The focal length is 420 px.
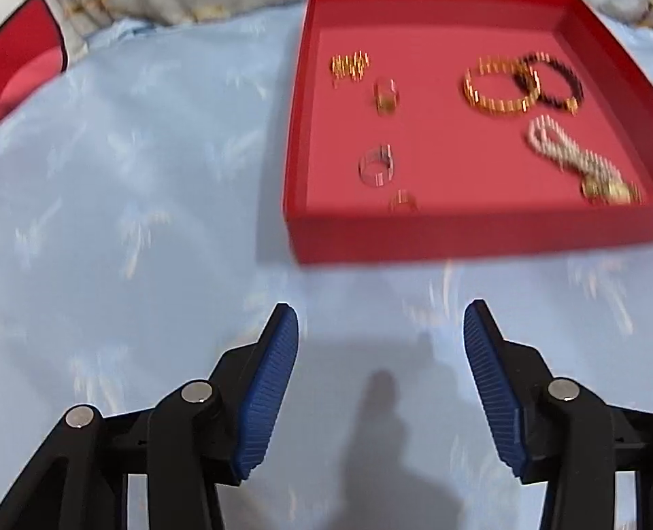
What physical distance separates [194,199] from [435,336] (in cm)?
15.8

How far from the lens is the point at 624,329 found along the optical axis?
0.169 m

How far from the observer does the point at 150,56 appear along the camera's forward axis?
0.331m

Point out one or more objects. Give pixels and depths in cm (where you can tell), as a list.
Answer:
- red tray [488, 240]: 18.4 cm
- gold pendant [612, 191]: 20.2 cm
- small gold chain [349, 64]
- gold bangle [498, 92]
- black bead bracelet [559, 83]

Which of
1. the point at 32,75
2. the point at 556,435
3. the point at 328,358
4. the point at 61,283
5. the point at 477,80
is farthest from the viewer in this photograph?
the point at 32,75

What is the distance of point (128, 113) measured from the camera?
288 millimetres

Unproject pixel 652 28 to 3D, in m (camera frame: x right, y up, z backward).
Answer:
(0.397, 0.279, -0.333)

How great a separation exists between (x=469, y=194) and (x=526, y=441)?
182mm

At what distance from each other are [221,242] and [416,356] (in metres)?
0.117

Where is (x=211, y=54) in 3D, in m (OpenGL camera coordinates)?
(-0.108, 0.181, -0.328)

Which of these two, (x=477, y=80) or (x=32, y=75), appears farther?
(x=32, y=75)

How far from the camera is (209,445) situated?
0.072 metres

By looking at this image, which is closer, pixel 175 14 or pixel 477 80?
pixel 477 80

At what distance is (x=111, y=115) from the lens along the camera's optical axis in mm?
289

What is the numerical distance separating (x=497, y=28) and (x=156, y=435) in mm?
387

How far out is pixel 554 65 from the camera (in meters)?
0.280

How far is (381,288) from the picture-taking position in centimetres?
19.9

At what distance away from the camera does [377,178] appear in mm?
237
